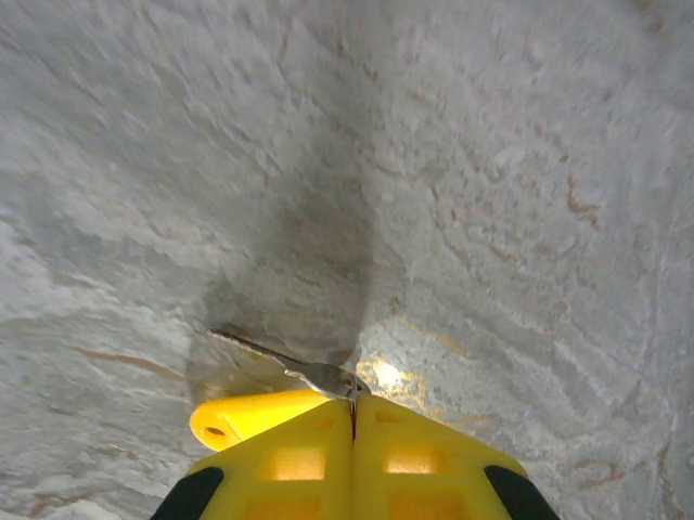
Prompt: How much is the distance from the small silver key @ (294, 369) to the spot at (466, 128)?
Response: ~73 millimeters

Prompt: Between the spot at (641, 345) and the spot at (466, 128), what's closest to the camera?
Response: The spot at (466, 128)

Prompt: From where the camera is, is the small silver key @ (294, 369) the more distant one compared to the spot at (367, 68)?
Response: Yes

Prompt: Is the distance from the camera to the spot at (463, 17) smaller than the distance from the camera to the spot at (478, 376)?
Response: Yes

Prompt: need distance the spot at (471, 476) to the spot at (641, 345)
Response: ~85 millimeters

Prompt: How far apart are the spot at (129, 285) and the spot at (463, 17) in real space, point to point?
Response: ~95 millimeters

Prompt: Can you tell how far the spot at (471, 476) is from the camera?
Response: ~61 millimeters

